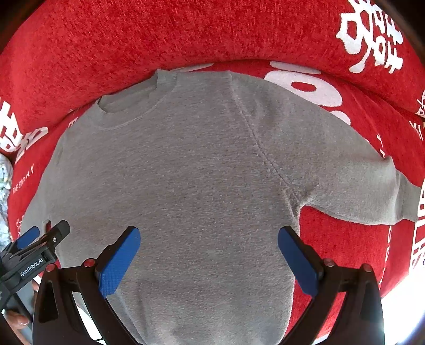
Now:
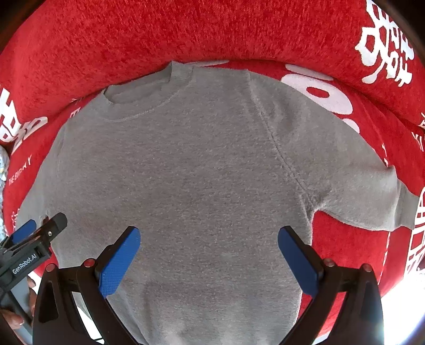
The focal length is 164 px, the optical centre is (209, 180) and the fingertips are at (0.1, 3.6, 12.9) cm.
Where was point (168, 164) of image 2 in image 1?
[155, 166]
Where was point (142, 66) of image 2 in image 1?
[130, 76]
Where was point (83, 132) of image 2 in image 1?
[80, 140]
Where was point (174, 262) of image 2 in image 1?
[162, 260]
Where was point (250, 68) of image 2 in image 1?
[232, 69]
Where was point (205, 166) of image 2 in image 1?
[188, 166]
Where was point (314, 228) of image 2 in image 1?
[302, 224]
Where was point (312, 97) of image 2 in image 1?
[297, 92]
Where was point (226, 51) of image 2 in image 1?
[206, 54]
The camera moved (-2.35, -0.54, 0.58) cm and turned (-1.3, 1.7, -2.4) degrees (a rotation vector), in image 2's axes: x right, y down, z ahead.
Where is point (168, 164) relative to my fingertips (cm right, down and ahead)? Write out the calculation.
Match in image 1: (155, 166)
Lens distortion: too large to triangulate
Estimated depth ≈ 17.6 cm
Right of the camera = (x - centre x) * depth / focal length = (168 - 209) * 17.6 / 164 = -4.4 cm
Down from the camera = (y - centre y) * depth / focal length = (164 - 180) * 17.6 / 164 = -1.7 cm
Offset = (right, down, depth) - fingertips = (-4.4, -1.7, 17.6) - (0.1, 3.6, 12.9) = (-4.5, -5.3, 4.7) cm
Would closing now pinch that exact spot? no
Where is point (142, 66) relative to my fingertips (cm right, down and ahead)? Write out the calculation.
Match in image 1: (130, 76)
Lens distortion: too large to triangulate
Estimated depth ≈ 18.2 cm
Right of the camera ≈ -9.8 cm
Down from the camera ≈ -16.6 cm
Offset = (right, down, depth) - fingertips = (-9.8, -16.6, 18.2) - (0.1, 3.6, 12.9) = (-9.9, -20.2, 5.3) cm
Would closing now pinch that exact spot? no
